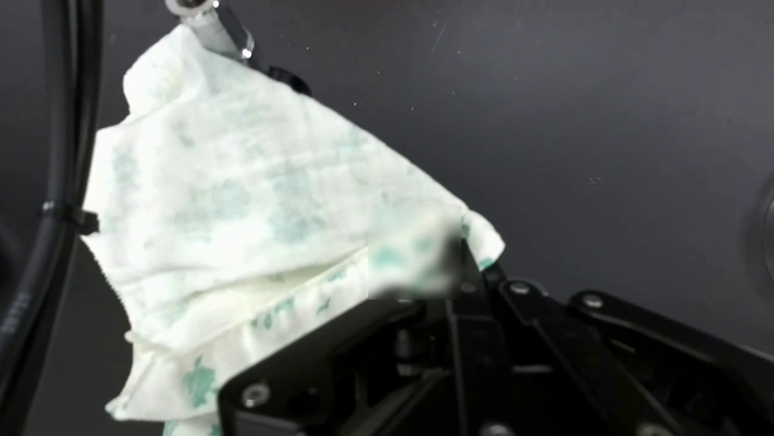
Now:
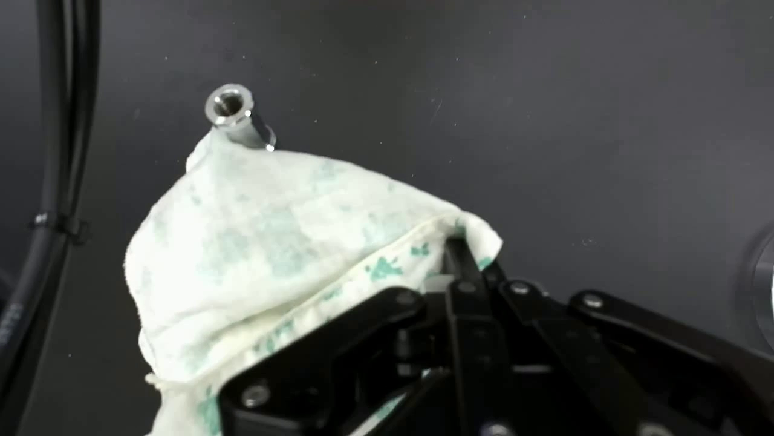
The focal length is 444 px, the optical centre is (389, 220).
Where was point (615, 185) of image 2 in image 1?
[628, 119]
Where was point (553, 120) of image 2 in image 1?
[565, 48]
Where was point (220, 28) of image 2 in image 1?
out of view
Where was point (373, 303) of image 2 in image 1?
on the gripper
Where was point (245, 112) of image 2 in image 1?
[213, 3]
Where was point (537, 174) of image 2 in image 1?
[546, 107]
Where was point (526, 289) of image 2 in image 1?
on the gripper
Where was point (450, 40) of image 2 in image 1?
out of view
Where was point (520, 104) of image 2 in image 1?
[531, 29]
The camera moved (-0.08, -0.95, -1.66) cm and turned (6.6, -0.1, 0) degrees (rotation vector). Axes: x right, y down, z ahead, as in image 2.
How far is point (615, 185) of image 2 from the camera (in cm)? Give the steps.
Same point in image 1: (628, 119)
Lens distortion: small
Without the rotation = (628, 119) rotated by (-6.6, 0.1, 0) degrees = (624, 172)
Shift in y = 172 - 185 = -13 px
Pixels from centre = 172 - 220 = -48 px
Depth = (focal length * move down - pixels from centre * move ahead) / shift = (444 * (-0.95) - (-48) * (-1.66)) / (-13) = (-421.8 - 79.68) / (-13) = -501.48 / (-13) = 38.6 cm
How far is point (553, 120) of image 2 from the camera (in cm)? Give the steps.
Same point in image 1: (565, 48)
Lens distortion: small
Without the rotation = (565, 48) rotated by (-6.6, 0.1, 0) degrees = (559, 104)
Shift in y = 104 - 120 = -16 px
Pixels from centre = 104 - 220 = -116 px
Depth = (focal length * move down - pixels from centre * move ahead) / shift = (444 * (-0.95) - (-116) * (-1.66)) / (-16) = (-421.8 - 192.56) / (-16) = -614.36 / (-16) = 38.4 cm
